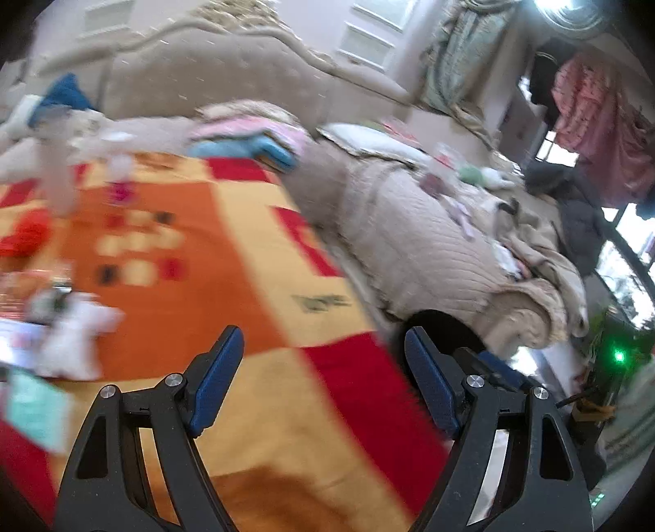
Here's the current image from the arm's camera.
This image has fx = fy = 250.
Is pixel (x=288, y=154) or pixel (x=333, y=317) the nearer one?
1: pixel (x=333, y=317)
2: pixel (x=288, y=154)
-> 1
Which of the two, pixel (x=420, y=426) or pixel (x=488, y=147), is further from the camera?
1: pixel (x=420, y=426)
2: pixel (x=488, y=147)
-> 2
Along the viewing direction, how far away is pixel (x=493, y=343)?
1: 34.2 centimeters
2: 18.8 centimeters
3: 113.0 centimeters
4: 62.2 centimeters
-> 4
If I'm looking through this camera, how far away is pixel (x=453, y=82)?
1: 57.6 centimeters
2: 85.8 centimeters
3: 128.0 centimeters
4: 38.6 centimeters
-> 3
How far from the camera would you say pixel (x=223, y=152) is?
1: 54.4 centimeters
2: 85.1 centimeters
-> 2
